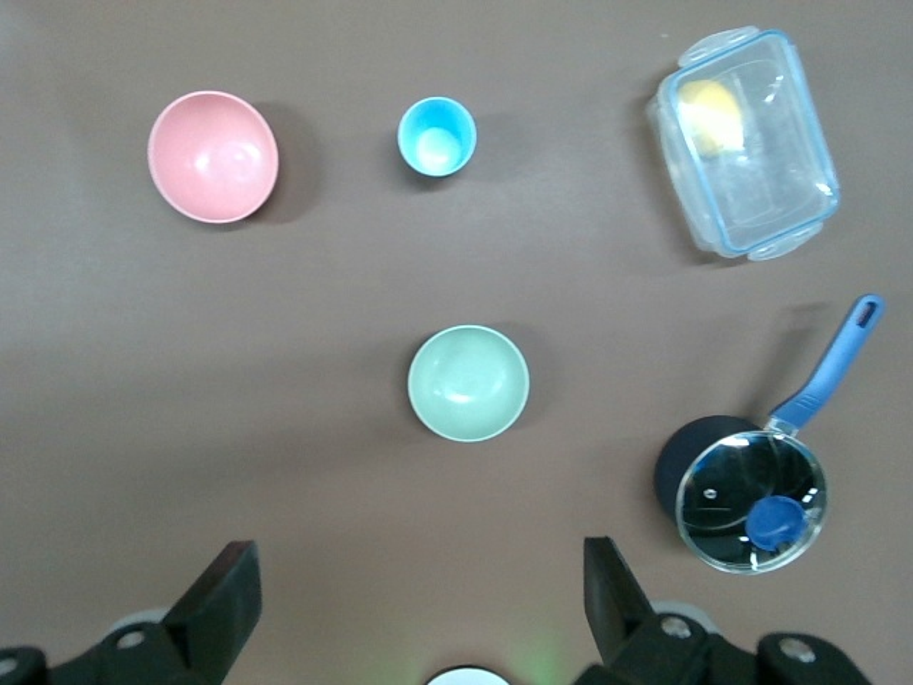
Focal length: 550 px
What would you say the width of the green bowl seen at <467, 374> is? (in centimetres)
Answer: Roughly 14.1 cm.
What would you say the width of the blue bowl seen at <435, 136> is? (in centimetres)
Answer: Roughly 8.2 cm.
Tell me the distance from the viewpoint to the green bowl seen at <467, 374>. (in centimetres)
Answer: About 66.9 cm.
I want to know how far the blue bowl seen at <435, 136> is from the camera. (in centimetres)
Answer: Roughly 62.3 cm.
